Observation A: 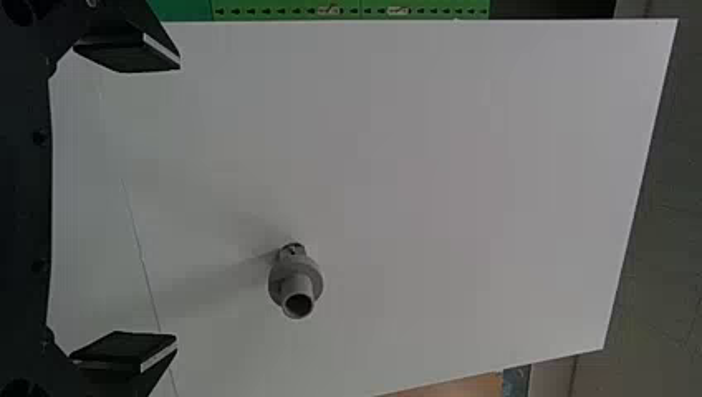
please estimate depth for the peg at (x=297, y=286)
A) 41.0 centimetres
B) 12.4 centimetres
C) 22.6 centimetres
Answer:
A) 41.0 centimetres
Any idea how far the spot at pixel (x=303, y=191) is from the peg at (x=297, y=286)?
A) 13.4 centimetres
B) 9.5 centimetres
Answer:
A) 13.4 centimetres
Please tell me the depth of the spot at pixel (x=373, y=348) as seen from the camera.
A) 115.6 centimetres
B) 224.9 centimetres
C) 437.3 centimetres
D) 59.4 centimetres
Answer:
D) 59.4 centimetres
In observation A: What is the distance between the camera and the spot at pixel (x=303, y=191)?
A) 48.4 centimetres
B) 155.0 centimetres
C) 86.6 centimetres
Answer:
A) 48.4 centimetres
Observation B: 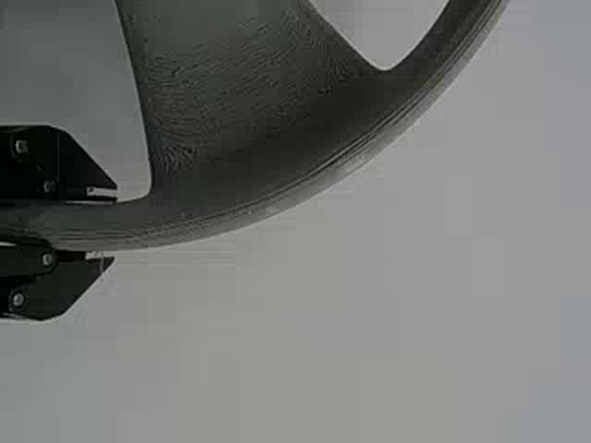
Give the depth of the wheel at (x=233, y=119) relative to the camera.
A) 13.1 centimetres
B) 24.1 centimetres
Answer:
A) 13.1 centimetres
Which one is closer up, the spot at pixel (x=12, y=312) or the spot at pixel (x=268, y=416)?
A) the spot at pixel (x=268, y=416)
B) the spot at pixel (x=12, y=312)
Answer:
B) the spot at pixel (x=12, y=312)
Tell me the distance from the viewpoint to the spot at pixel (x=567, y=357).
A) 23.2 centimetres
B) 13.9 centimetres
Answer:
A) 23.2 centimetres
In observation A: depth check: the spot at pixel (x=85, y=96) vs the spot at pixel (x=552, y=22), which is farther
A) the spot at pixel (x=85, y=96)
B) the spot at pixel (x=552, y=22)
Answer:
B) the spot at pixel (x=552, y=22)
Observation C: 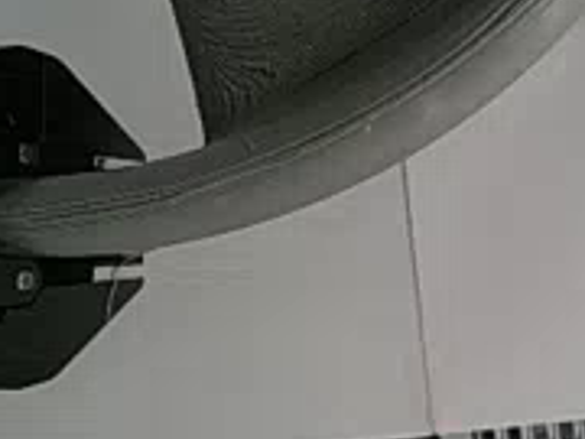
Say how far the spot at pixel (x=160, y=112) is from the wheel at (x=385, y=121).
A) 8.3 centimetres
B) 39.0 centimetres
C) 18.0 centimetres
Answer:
B) 39.0 centimetres
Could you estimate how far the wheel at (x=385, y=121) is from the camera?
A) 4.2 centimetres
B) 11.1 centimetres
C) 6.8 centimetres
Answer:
B) 11.1 centimetres
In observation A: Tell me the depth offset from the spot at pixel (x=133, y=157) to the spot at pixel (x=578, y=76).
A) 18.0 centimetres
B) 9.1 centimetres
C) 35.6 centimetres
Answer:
B) 9.1 centimetres
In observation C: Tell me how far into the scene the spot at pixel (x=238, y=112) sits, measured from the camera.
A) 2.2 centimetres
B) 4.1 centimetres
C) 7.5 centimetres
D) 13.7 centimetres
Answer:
D) 13.7 centimetres
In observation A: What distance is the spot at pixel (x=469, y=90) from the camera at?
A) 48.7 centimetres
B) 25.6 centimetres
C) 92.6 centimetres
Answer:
A) 48.7 centimetres
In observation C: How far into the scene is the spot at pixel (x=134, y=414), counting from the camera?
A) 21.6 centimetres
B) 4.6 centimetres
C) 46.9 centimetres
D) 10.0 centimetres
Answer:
C) 46.9 centimetres
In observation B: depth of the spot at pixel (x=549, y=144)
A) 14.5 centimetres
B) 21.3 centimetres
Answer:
B) 21.3 centimetres
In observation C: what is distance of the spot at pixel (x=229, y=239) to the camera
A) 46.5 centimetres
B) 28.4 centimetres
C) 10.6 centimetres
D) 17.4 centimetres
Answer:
A) 46.5 centimetres
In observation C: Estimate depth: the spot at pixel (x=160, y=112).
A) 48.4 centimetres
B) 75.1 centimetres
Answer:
A) 48.4 centimetres
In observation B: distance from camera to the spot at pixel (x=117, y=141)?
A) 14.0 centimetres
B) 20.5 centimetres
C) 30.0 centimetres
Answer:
B) 20.5 centimetres
